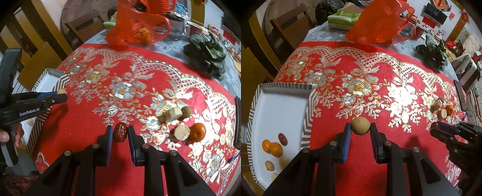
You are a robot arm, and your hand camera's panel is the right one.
[request] distance camera the surface at (405, 97)
Use millimetres. Roughly is fine.
[reply] About 208 millimeters
[request] Straight-line distance, the surface at (308, 141) to the striped white tray at (307, 120)? Use millimetres. Roughly is fine.
[reply] About 41 millimeters
[request] What's the range from the camera to the striped white tray at (307, 120)? Use millimetres. Roughly is fine.
[reply] About 140 millimeters
[request] Camera distance of the round tan longan at (360, 125)? Use millimetres. Roughly is fine.
[reply] About 110 millimeters
